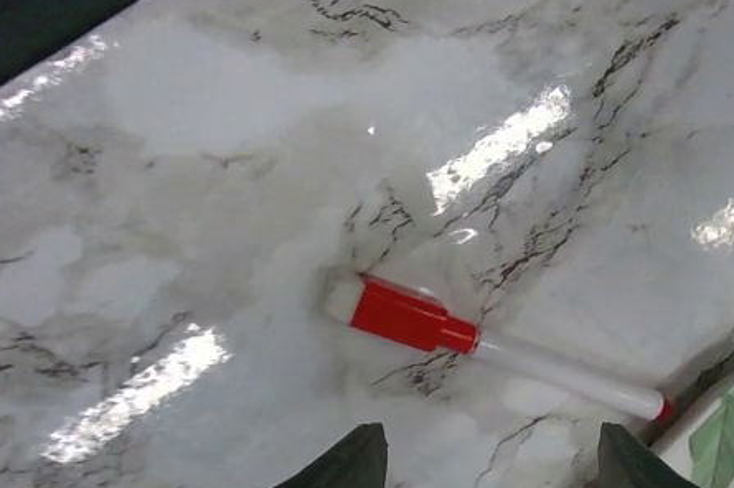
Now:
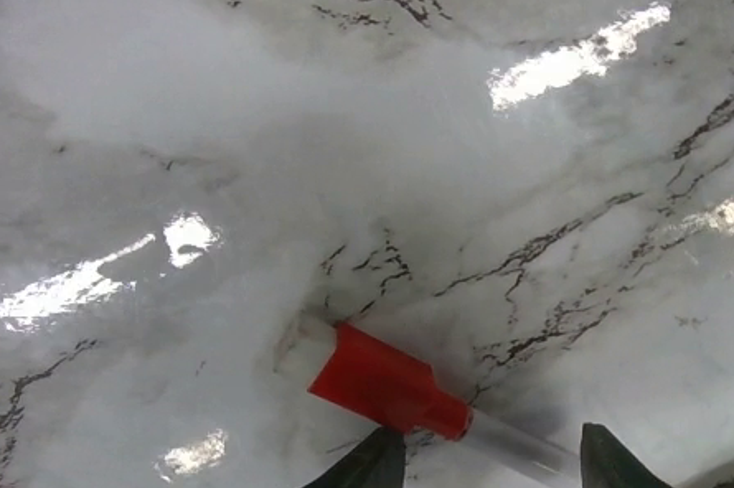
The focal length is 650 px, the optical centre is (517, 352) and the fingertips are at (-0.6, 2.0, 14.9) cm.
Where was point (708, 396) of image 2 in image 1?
[672, 291]
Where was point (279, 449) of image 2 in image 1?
[335, 387]
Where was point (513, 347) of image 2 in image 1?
[504, 270]
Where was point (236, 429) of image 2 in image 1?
[300, 373]
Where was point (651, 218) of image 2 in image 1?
[588, 147]
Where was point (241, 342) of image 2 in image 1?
[294, 297]
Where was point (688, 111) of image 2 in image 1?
[595, 58]
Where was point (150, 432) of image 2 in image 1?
[236, 384]
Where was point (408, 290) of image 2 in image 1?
[413, 235]
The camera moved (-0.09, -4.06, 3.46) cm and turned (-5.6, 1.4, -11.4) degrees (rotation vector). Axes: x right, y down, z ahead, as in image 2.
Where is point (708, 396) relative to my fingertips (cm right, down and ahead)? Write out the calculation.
Same point in image 1: (672, 291)
Lens distortion: small
Without the rotation = (672, 291) rotated by (5.6, -1.4, 11.4) degrees = (672, 258)
Parallax in y = 258 - 396 = -138 px
Pixels from centre = 258 - 352 = -94 px
Depth = (focal length * move down - pixels from centre * move ahead) / parallax = (650 * (-4.06) - (-94) * 3.46) / (-138) = (-2639 - (-325.24)) / (-138) = -2313.76 / (-138) = 16.8 cm
Right of the camera = (x - centre x) * depth / focal length = (708 - 517) * 16.8 / 650 = 4.9 cm
Down from the camera = (y - centre y) * depth / focal length = (396 - 352) * 16.8 / 650 = 1.1 cm
Offset = (right, down, depth) - fingertips = (4.9, 1.1, 16.8) - (-0.6, 2.0, 14.9) = (5.5, -0.9, 1.9) cm
Between the fingers? no
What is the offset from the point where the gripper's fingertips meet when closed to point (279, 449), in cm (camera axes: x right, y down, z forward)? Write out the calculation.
Same point in image 1: (335, 387)
Lens distortion: small
Without the rotation = (335, 387) rotated by (5.6, -1.4, 11.4) degrees = (320, 285)
Parallax in y = 285 - 449 = -164 px
Pixels from centre = 285 - 352 = -67 px
Depth = (focal length * move down - pixels from centre * move ahead) / parallax = (650 * (-4.06) - (-67) * 3.46) / (-164) = (-2639 - (-231.82)) / (-164) = -2407.18 / (-164) = 14.7 cm
Right of the camera = (x - centre x) * depth / focal length = (279 - 517) * 14.7 / 650 = -5.4 cm
Down from the camera = (y - centre y) * depth / focal length = (449 - 352) * 14.7 / 650 = 2.2 cm
Offset = (right, down, depth) - fingertips = (-5.4, 2.2, 14.7) - (-0.6, 2.0, 14.9) = (-4.8, 0.2, -0.2) cm
Between the fingers? maybe
